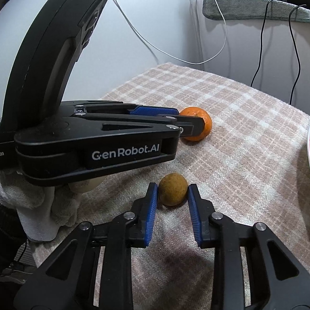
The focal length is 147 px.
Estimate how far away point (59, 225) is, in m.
0.09
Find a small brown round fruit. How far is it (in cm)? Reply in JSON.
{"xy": [173, 192], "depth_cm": 11.2}
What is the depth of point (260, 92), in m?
0.20
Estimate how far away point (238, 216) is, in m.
0.10
